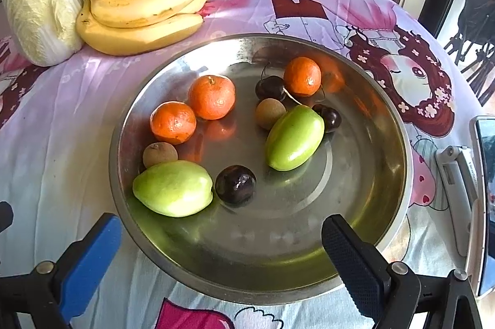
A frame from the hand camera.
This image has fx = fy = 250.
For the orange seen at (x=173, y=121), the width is 3.6 centimeters.
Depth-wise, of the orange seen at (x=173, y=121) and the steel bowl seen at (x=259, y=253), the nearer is the steel bowl.
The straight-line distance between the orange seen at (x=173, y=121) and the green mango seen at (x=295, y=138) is 9.0 centimeters.
